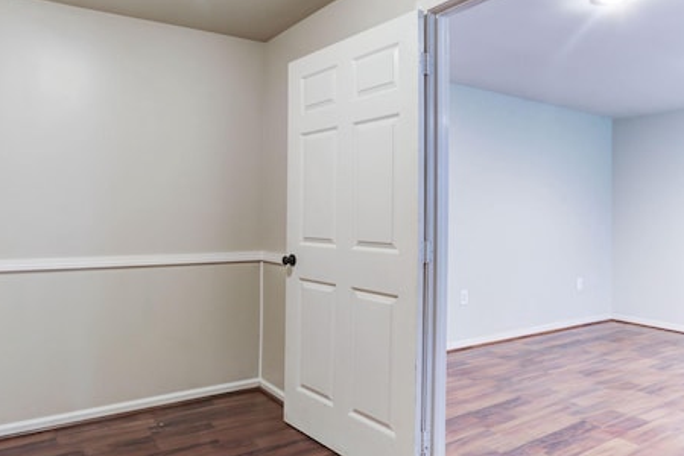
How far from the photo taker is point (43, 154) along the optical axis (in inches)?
100

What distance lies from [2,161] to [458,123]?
3.51 meters

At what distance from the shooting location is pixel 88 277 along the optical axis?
105 inches

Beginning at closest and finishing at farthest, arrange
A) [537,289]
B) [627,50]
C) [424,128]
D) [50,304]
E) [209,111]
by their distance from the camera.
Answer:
[424,128] → [50,304] → [209,111] → [627,50] → [537,289]

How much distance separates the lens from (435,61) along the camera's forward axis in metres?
2.13

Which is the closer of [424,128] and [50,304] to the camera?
[424,128]

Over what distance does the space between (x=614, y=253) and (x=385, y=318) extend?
479 cm

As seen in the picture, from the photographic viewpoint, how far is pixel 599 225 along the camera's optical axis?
5874 millimetres

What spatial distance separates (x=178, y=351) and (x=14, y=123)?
1.56 m

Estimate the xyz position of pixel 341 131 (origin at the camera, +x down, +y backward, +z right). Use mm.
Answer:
(-457, -2401, -10)

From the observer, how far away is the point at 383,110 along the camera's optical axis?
2.19 meters

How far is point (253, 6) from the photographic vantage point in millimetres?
2737

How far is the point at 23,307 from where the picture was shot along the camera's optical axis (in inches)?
97.7

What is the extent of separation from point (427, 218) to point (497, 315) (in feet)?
10.1

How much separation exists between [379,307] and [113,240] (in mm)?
1596

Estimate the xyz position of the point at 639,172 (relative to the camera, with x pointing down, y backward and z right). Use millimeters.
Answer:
(-600, -5822, 3244)

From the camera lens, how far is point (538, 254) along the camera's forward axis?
5.22 m

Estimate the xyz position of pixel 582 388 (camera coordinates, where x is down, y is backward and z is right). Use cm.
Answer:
(111, -356, 165)

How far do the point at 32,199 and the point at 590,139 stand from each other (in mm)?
5455

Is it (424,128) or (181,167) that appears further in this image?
(181,167)

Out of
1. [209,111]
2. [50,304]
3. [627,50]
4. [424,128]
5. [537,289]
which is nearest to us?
[424,128]

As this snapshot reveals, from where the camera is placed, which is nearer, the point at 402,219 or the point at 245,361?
the point at 402,219

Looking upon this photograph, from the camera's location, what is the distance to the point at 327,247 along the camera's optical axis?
97.5 inches
